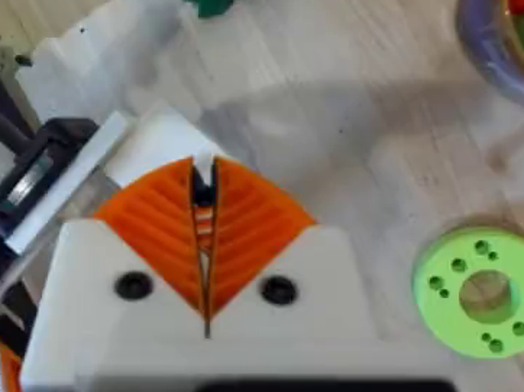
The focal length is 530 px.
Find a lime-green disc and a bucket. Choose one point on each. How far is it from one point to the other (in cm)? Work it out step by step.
Lime-green disc: at (497, 330), depth: about 35.5 cm
Bucket: at (487, 33), depth: about 29.2 cm
Offset in the image plane: about 19.0 cm
Depth offset = 35.5 - 29.2 = 6.3 cm
Straight-line distance = sqrt(offset in the image plane^2 + depth offset^2) = sqrt(19.0^2 + 6.3^2) = 20.0 cm
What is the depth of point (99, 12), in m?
0.401
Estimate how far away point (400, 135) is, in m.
0.371
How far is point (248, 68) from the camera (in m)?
0.385
